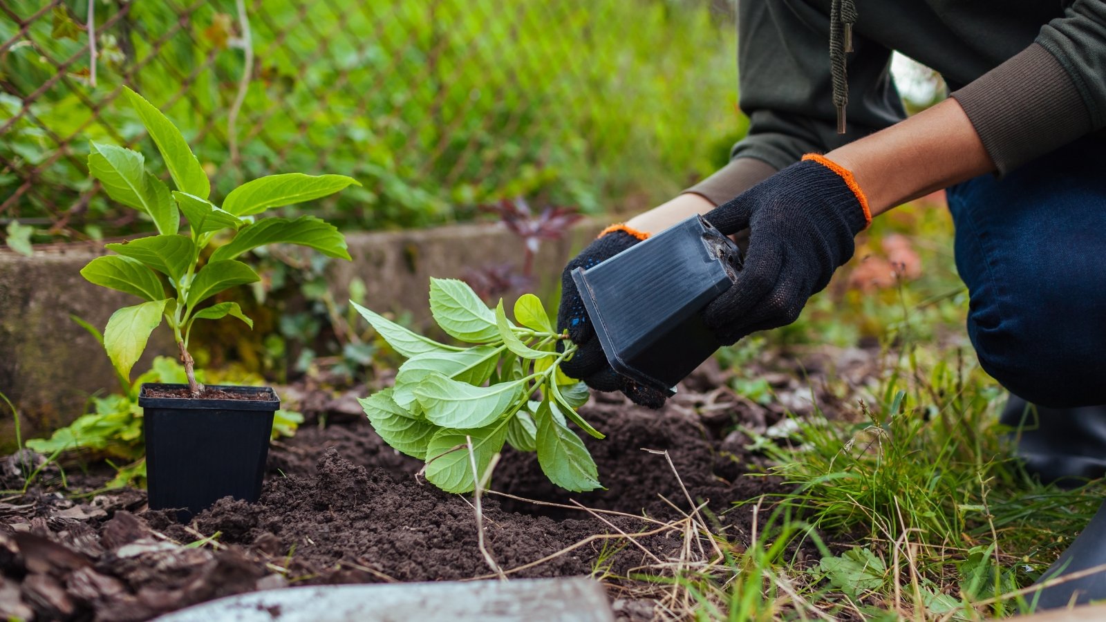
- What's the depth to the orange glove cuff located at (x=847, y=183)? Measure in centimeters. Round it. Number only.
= 78
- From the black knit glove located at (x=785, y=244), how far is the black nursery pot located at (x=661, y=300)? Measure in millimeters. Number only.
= 97
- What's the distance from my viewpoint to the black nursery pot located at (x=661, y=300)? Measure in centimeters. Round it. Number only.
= 74
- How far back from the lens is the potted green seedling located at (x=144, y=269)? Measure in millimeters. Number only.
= 766
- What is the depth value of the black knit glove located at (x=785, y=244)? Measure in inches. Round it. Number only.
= 29
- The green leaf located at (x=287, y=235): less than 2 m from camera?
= Yes.
